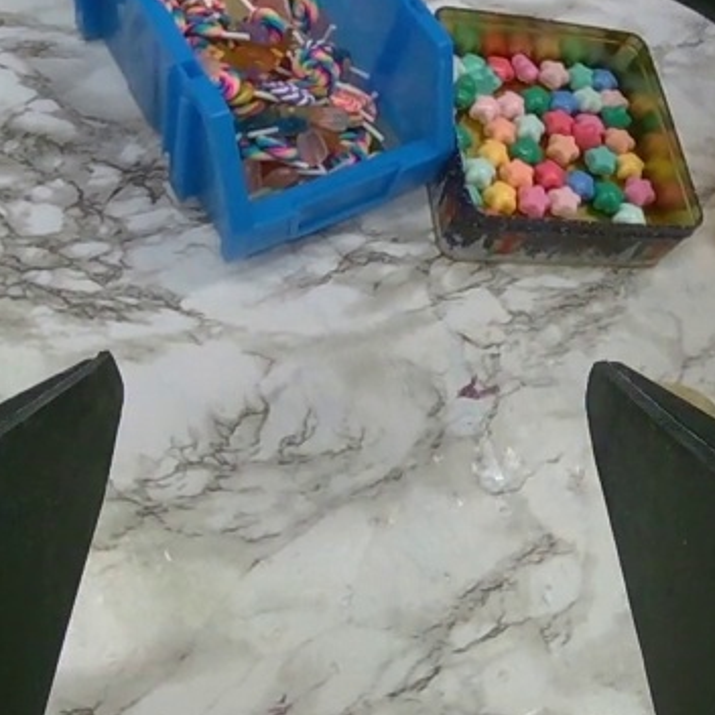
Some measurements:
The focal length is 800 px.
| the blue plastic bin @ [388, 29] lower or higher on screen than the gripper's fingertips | higher |
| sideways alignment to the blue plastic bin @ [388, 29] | right by 0.007 m |
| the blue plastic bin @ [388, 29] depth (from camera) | 0.479 m |
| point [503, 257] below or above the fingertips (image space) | above |
